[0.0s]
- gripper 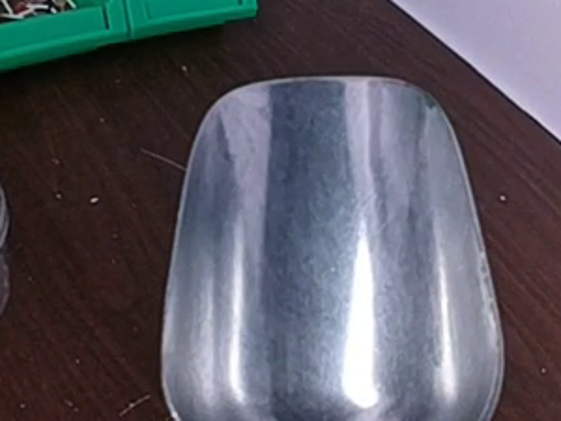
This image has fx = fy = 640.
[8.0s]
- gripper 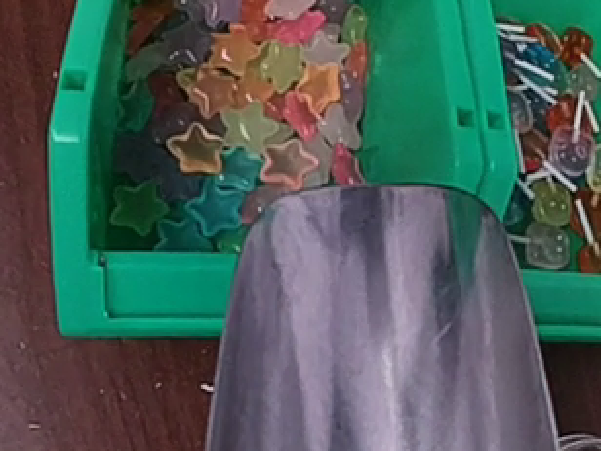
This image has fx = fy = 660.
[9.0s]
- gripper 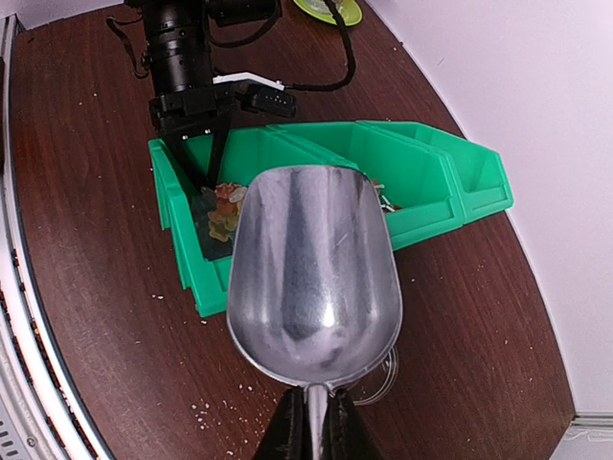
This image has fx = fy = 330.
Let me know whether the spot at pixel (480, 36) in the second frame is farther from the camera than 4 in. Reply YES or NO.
YES
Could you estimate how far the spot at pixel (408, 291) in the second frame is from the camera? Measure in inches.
4.1
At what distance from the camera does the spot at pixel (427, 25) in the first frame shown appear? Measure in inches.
26.3
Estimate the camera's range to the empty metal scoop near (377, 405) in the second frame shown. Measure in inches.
3.7
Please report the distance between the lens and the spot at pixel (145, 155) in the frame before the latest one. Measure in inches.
9.7
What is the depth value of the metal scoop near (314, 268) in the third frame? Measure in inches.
4.0
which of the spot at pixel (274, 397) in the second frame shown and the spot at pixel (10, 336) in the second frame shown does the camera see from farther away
spot at pixel (10, 336) in the second frame shown
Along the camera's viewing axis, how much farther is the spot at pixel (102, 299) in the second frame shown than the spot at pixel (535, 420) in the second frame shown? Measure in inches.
3.6
